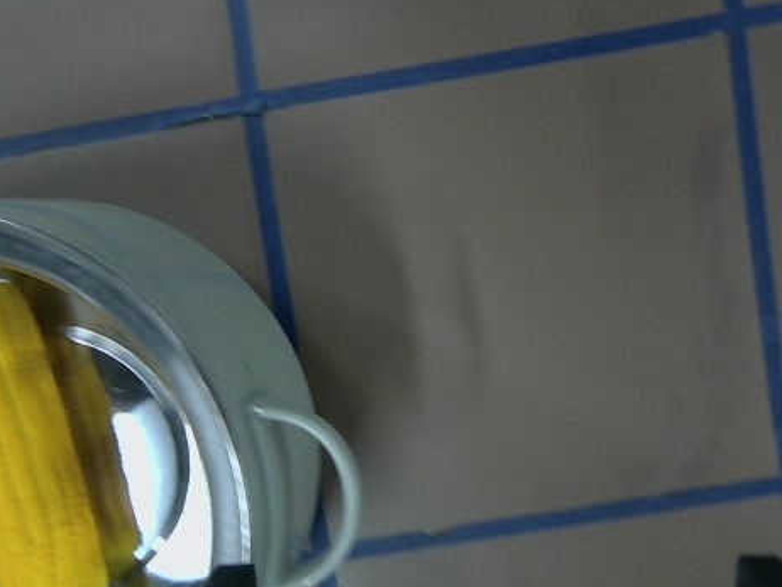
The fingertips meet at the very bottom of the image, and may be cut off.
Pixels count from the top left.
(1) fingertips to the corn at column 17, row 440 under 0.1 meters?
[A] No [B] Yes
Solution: A
